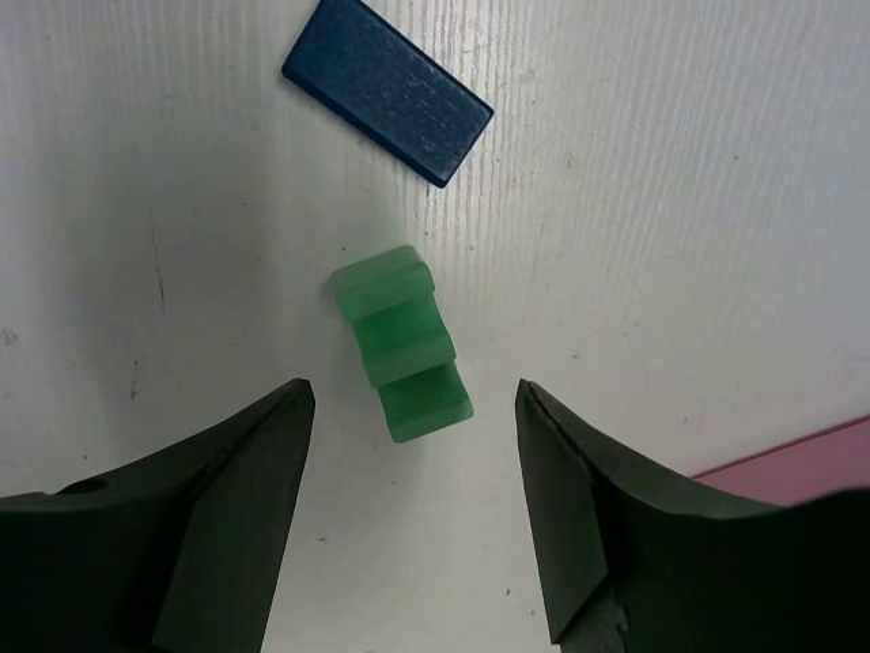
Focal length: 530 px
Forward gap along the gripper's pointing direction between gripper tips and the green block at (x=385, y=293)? around 0.033 meters
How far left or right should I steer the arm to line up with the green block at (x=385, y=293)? left by 0.010 meters
